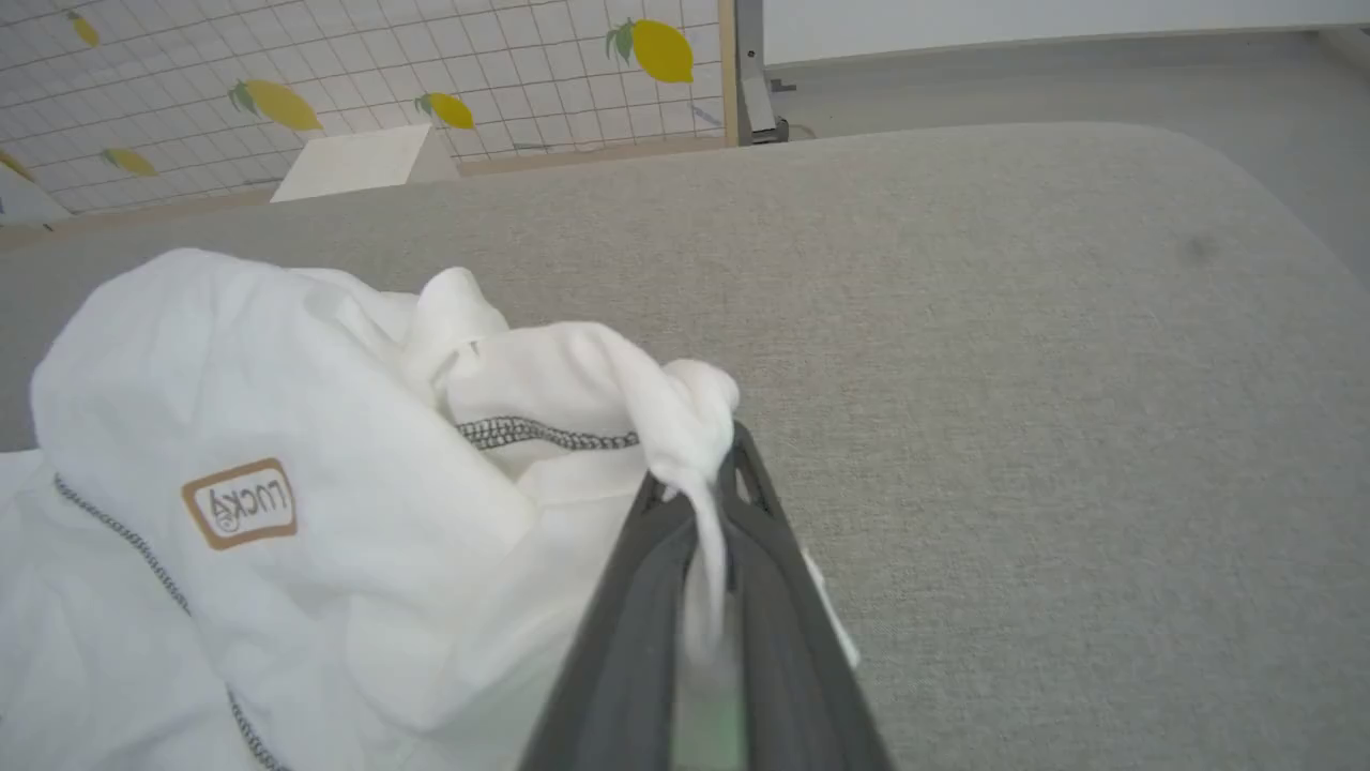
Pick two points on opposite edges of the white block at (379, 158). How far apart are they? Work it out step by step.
Physical size ~ 24.2 cm
Opposite edges: (289, 170), (448, 150)
Size in pixels = sqrt((448 - 289)**2 + (170 - 150)**2) = 160 px
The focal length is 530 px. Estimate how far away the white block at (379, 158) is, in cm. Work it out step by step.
Depth = focal length * physical size / size in pixels = 530 * 24.2 / 160 = 80.2 cm
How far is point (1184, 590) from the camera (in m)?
0.186
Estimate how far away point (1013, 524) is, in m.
0.201
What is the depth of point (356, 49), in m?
0.719
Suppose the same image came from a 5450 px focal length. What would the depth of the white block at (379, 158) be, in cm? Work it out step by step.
Depth = focal length * physical size / size in pixels = 5450 * 24.2 / 160 = 824.3 cm
